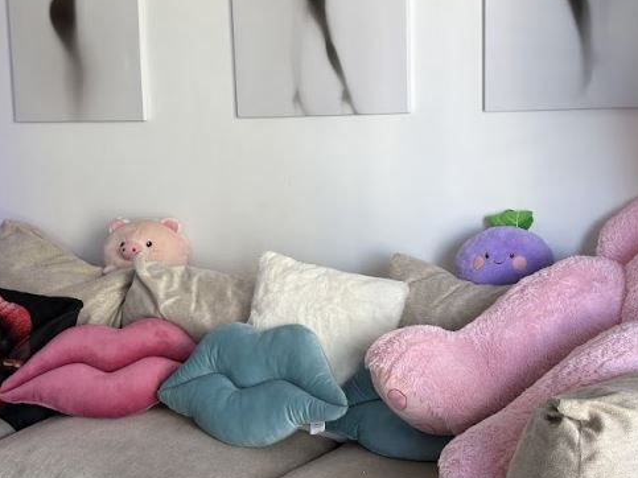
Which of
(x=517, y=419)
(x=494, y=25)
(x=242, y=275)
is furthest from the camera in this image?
(x=242, y=275)

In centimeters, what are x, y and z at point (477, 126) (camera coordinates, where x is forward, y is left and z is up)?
(262, -42, 30)

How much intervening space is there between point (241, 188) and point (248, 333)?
76 cm

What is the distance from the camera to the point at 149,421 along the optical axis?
8.04 ft

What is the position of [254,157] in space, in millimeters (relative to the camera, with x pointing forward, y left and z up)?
(3026, 196, 247)

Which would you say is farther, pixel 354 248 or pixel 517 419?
pixel 354 248

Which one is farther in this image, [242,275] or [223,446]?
[242,275]

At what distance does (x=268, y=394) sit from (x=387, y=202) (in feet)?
2.52

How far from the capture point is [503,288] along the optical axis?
2.37 metres

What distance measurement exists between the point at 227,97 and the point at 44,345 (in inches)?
36.4

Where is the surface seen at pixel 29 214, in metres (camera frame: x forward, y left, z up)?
(3.57, 1.03, 0.09)

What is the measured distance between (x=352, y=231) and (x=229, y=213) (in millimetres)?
447

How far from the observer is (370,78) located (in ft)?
9.03

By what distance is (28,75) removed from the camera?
3.46 m

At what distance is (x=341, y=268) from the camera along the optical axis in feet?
9.59

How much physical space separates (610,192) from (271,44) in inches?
42.3

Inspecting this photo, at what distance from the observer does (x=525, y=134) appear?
2.55 metres

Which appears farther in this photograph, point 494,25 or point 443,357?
point 494,25

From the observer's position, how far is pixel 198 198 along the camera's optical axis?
3.17 meters

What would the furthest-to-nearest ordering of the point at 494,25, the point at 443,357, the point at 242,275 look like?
1. the point at 242,275
2. the point at 494,25
3. the point at 443,357

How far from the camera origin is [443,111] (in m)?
2.67

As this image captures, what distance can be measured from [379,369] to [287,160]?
1024 mm

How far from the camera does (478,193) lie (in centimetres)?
265
